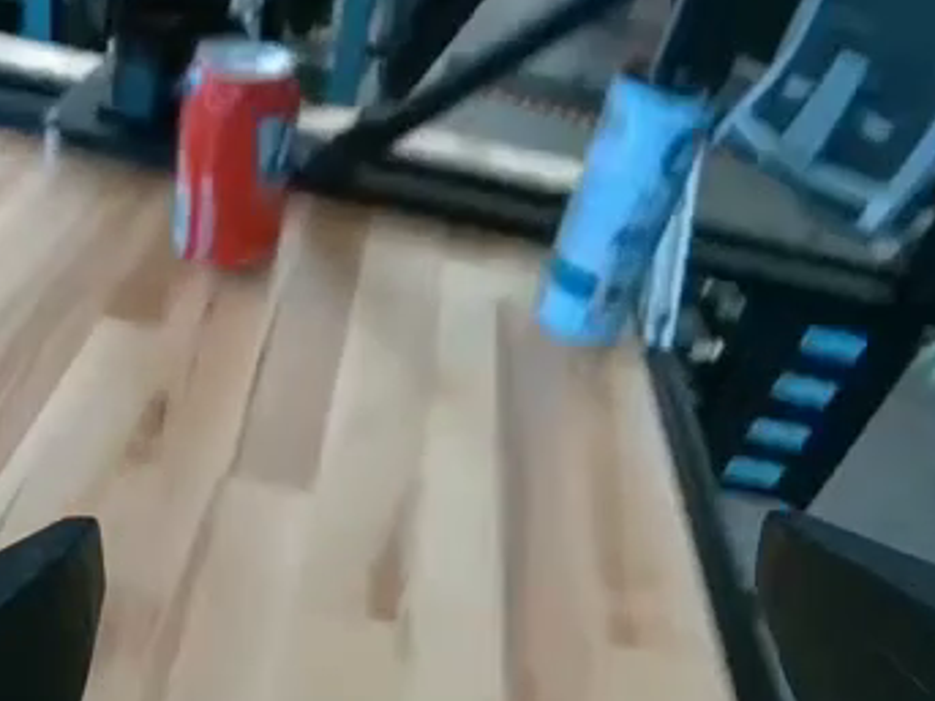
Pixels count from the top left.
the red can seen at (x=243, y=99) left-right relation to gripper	left
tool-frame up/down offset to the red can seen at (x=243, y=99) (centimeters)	up by 5.0
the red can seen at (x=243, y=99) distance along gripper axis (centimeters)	40.5
